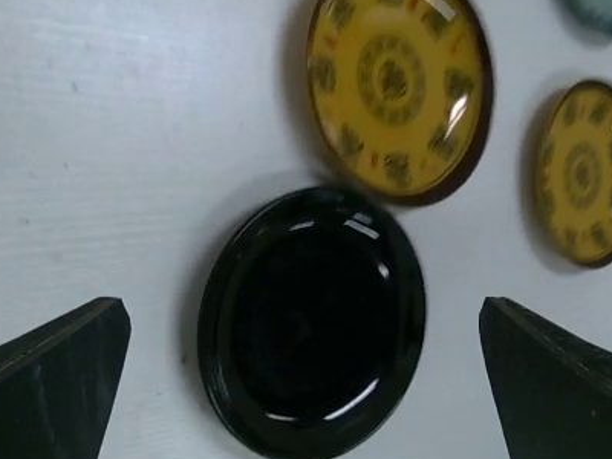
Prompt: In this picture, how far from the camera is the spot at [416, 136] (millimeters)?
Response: 373 millimeters

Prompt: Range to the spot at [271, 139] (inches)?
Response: 12.5 inches

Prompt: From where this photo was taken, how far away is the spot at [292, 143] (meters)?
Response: 0.325 meters

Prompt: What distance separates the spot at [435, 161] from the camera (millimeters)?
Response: 379 millimeters

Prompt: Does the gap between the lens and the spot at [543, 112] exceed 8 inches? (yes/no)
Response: Yes

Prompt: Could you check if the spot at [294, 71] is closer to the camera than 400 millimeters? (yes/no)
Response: Yes

